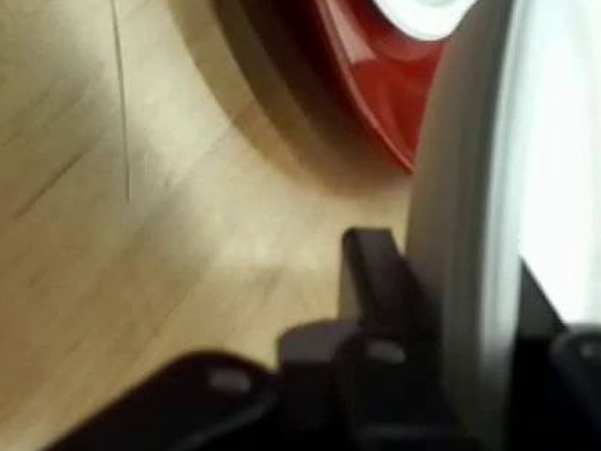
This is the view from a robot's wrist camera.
the depth at the spot at pixel (279, 38)? Roughly is fine.
Depth: 32 centimetres.
Estimate the distance from the camera to the spot at pixel (109, 49). Roughly is fine.
About 25 centimetres from the camera.
What's the camera depth reading for the spot at pixel (215, 168)? Roughly is fine.
Depth: 29 centimetres.
